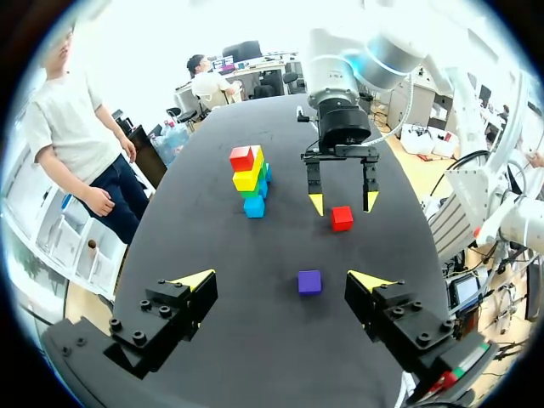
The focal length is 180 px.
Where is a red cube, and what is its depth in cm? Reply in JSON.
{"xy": [342, 218], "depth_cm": 27.8}
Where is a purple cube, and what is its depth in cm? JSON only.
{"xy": [308, 278], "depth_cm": 23.0}
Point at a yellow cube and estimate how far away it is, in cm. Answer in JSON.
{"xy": [244, 180], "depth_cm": 28.1}
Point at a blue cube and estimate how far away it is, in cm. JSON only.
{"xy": [253, 206], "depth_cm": 31.7}
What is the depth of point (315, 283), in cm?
22.4
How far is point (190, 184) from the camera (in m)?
0.43
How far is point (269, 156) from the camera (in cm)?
44.9
